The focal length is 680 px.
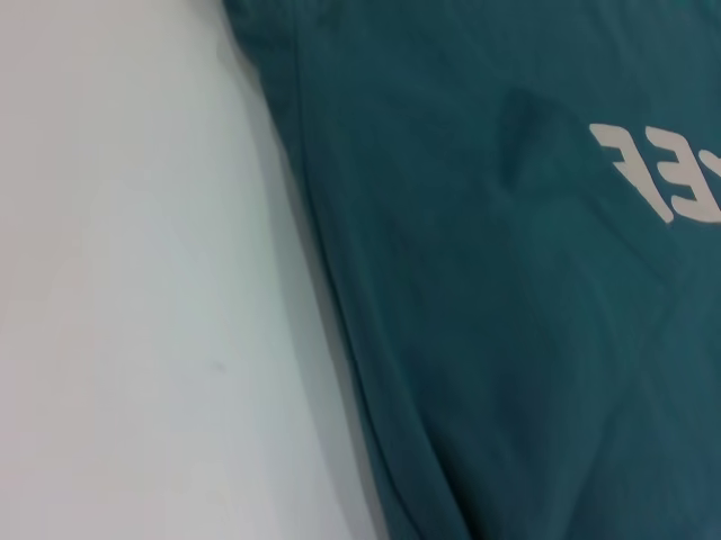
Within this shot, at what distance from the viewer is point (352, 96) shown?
25.6 centimetres

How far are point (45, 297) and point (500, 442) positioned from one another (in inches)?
5.60

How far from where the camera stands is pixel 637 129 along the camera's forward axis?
340 mm

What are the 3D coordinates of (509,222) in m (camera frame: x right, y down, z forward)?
(0.060, -0.020, 0.265)

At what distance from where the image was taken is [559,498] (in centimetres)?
22.1

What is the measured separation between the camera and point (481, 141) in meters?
0.280

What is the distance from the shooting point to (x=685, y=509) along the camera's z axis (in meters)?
0.244

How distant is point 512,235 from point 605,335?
0.171 ft

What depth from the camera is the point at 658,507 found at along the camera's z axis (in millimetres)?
238

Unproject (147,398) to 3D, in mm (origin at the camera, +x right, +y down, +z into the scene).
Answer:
(-56, 34, 186)

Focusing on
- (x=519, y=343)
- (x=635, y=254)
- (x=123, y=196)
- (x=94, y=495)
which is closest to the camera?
(x=94, y=495)

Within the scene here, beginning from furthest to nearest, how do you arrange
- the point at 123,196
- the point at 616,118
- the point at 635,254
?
the point at 616,118, the point at 635,254, the point at 123,196

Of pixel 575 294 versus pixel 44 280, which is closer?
pixel 44 280

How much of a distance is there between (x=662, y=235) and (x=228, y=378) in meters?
0.209

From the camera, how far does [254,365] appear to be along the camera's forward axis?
0.667ft

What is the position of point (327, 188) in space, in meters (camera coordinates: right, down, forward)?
(-0.009, -0.029, 0.231)

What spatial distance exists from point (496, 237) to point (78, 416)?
156 mm

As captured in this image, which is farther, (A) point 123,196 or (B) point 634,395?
(B) point 634,395

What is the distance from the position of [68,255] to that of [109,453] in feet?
0.188

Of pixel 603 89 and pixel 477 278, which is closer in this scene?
pixel 477 278

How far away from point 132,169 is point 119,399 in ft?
0.242

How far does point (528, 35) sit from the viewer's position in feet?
1.101

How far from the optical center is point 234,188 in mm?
228
